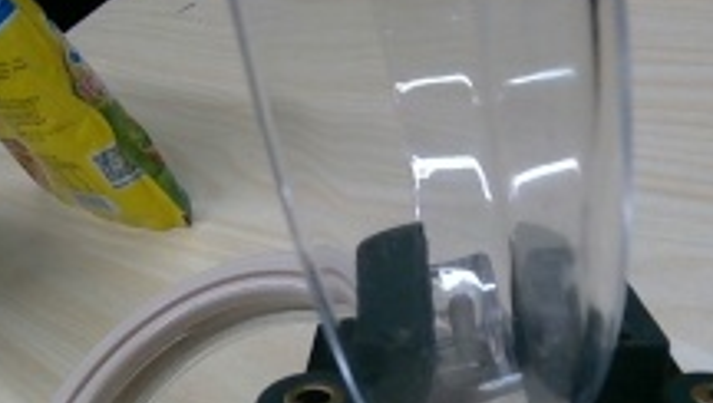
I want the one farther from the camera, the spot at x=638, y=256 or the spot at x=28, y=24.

The spot at x=28, y=24.

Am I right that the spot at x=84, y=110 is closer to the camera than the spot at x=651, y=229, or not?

No.

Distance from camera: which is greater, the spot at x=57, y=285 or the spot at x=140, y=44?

The spot at x=140, y=44.

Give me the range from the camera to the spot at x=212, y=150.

About 14.6 in.

